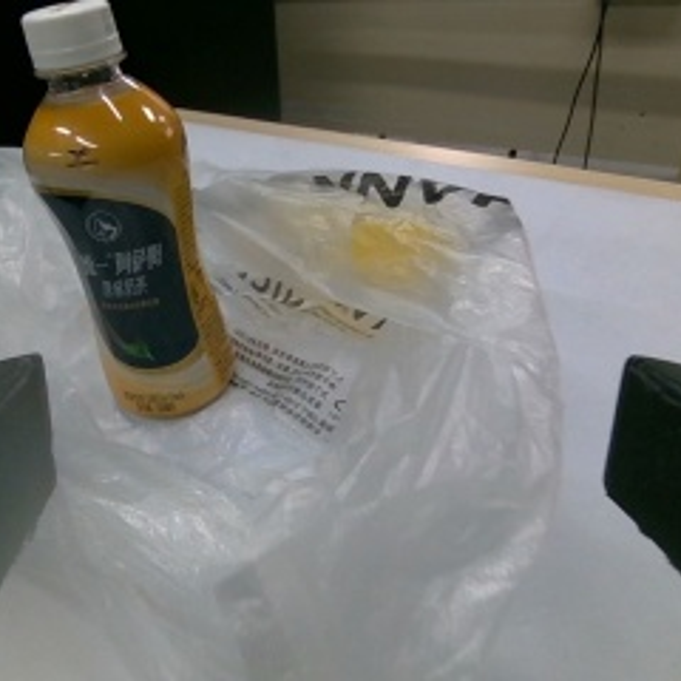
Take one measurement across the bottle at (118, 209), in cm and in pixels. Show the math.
True size: about 5.0 cm
Endpoints: (62, 231), (189, 182)
Size in pixels = sqrt((189 - 62)^2 + (231 - 182)^2) = 136 px
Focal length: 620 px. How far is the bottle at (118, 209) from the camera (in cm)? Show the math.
Distance = focal length * true size / size in pixels = 620 * 5.0 / 136 = 22.8 cm
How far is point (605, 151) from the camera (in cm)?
142.6
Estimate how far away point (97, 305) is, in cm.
24.9
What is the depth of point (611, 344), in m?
0.284
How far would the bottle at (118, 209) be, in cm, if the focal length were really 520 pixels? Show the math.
Distance = focal length * true size / size in pixels = 520 * 5.0 / 136 = 19.1 cm
